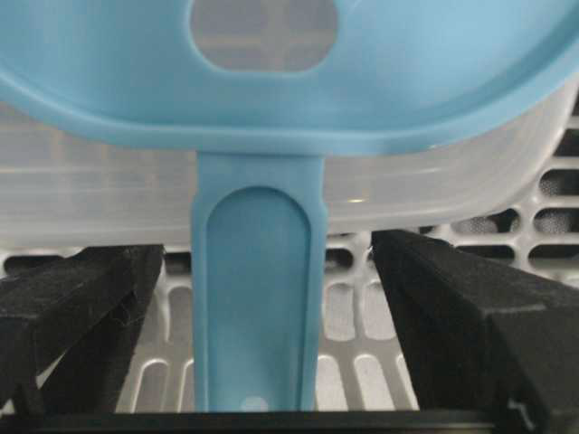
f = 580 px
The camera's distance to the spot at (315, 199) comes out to 11.5 cm.
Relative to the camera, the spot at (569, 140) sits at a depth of 19.1 cm.
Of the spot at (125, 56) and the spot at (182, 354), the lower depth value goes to the spot at (125, 56).
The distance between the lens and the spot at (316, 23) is 9.3 cm.
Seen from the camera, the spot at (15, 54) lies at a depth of 9.6 cm.
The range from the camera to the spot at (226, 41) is 9.5 cm.
